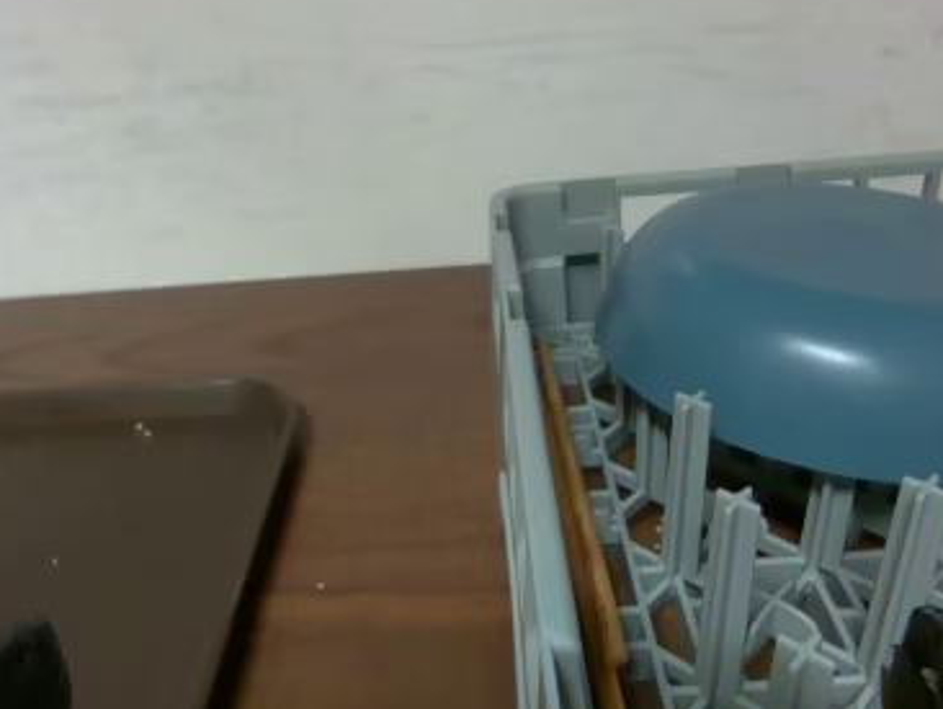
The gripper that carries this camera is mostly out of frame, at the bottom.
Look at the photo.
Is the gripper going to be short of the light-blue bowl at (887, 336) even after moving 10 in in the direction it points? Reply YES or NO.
NO

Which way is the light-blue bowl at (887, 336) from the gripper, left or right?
right

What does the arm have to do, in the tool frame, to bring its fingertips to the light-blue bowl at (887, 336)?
5.4 in right / 1.2 in down / 7.3 in forward

